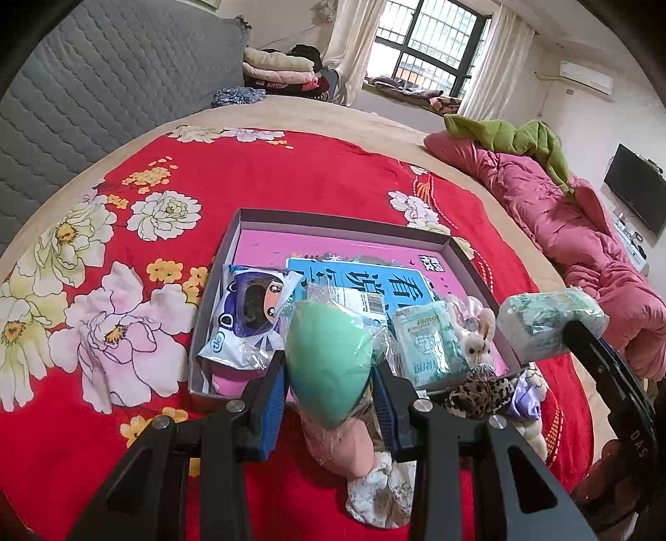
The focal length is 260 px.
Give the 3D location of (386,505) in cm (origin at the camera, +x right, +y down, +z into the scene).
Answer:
(3.7, 14.0, 12.0)

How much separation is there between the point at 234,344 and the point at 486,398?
19.1cm

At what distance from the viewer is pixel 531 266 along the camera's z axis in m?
0.481

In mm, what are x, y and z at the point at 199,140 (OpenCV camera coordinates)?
(-288, -332, 438)

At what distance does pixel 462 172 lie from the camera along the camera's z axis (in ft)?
2.901

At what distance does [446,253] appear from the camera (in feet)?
1.161

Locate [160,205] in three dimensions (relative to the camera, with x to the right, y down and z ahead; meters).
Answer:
(-0.232, -0.117, 0.278)

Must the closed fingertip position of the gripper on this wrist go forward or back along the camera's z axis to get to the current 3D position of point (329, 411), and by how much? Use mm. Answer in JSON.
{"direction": "back", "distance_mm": 33}

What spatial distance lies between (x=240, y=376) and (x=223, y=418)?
102 mm

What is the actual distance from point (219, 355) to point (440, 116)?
3189mm

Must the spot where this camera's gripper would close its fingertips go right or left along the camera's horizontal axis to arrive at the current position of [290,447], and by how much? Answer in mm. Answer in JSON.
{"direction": "left", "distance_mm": 27}

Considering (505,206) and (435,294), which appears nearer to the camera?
(435,294)

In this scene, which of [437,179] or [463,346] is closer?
[463,346]

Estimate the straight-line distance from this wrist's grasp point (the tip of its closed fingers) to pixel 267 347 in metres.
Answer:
0.056

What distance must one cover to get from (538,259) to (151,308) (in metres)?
0.829

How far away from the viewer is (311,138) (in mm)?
547

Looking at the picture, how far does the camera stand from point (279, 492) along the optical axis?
4.99 inches

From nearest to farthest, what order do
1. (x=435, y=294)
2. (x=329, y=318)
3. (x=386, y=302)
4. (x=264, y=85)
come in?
(x=329, y=318), (x=386, y=302), (x=435, y=294), (x=264, y=85)

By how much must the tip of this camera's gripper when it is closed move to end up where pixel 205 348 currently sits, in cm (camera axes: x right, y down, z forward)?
(-8.3, 0.3, 2.3)

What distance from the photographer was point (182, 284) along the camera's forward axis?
8.40 inches

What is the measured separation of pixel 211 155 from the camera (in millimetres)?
407

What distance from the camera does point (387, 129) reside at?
1080 mm

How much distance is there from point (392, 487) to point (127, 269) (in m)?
0.304

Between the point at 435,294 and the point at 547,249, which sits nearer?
the point at 435,294

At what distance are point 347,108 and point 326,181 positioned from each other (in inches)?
51.90

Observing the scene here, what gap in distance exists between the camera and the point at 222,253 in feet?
0.758

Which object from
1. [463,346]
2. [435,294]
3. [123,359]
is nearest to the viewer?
[123,359]
